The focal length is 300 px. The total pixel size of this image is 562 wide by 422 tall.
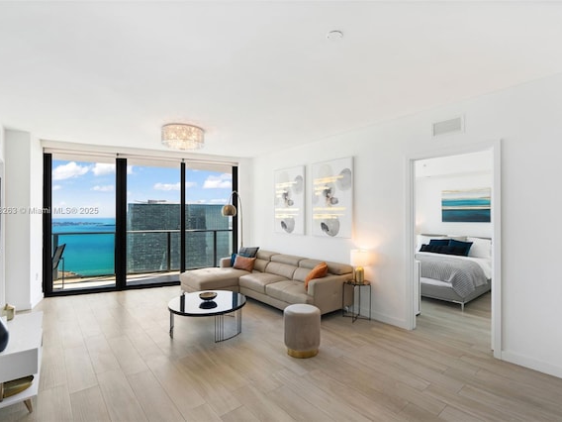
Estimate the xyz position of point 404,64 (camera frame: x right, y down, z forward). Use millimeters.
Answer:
(1046, -1237, 2507)

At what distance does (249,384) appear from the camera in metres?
2.59

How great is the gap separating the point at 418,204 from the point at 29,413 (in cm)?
772

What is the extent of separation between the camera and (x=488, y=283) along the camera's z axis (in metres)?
5.19

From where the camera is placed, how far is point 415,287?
4.01 meters

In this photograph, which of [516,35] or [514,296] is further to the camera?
[514,296]

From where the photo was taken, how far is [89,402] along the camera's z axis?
7.74ft

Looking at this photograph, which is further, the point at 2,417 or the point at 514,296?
the point at 514,296

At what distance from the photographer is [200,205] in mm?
6804

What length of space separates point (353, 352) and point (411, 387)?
75cm

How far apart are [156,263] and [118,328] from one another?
272 cm

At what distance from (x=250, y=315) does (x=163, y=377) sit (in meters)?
1.81

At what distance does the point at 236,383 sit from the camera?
2.60m

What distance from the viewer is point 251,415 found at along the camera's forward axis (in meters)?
2.18

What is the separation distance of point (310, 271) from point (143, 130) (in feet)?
10.9

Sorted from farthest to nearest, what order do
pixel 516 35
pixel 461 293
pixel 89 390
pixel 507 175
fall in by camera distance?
pixel 461 293
pixel 507 175
pixel 89 390
pixel 516 35

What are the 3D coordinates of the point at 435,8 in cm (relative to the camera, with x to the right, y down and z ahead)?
(96, -125, 182)

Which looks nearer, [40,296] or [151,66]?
[151,66]

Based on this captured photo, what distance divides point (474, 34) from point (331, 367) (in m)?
2.98

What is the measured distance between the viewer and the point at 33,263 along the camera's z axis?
4834mm

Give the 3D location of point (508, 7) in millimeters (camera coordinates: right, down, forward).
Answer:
(1395, -1248, 1800)

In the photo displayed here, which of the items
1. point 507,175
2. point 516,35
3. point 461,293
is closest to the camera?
point 516,35

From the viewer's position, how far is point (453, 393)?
2.41 metres
